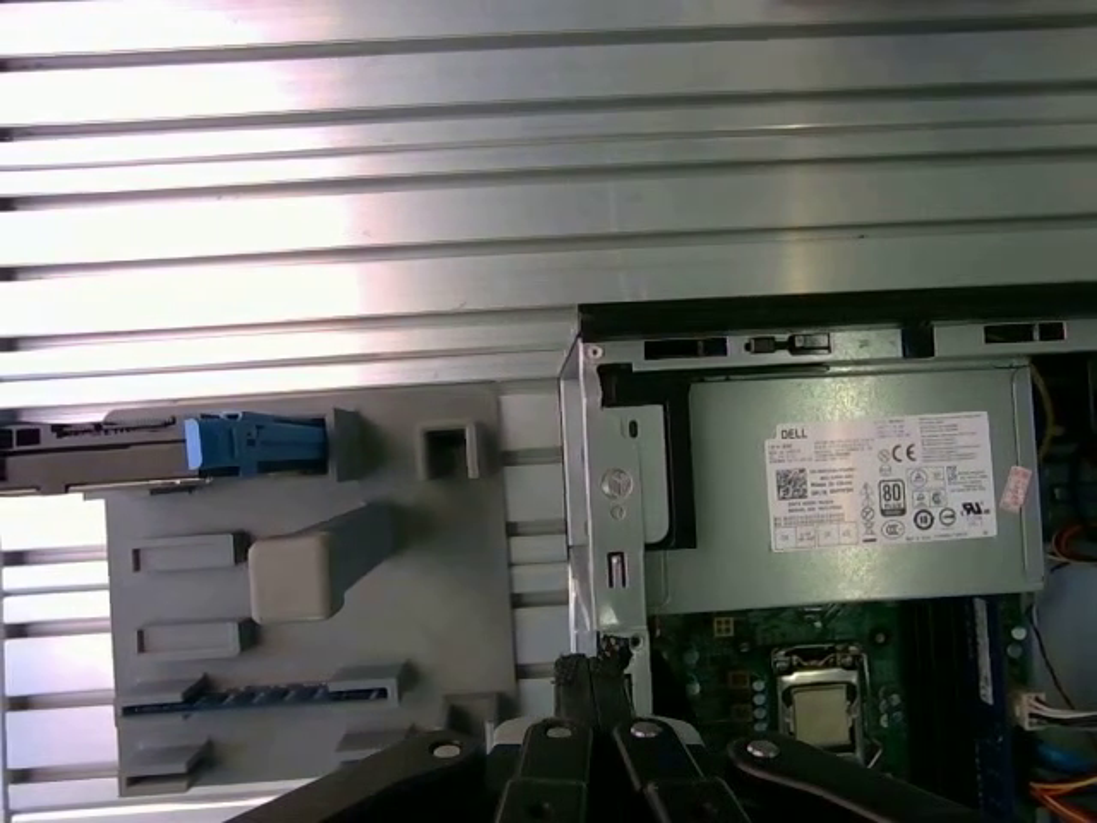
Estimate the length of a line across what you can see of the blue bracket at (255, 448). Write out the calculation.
Actual size ≈ 2.3 cm
Endpoints: (255, 414), (255, 474)
Apparent size = 474 - 414 = 60 px
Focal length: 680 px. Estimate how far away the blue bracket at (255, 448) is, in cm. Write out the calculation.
Distance from the camera = focal length × actual size / apparent size = 680 × 2.3 / 60 = 26.1 cm
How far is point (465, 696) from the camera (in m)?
0.368
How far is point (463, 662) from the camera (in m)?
0.371
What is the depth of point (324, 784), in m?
0.094
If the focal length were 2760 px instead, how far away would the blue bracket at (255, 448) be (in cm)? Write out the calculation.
Distance from the camera = focal length × actual size / apparent size = 2760 × 2.3 / 60 = 105.8 cm
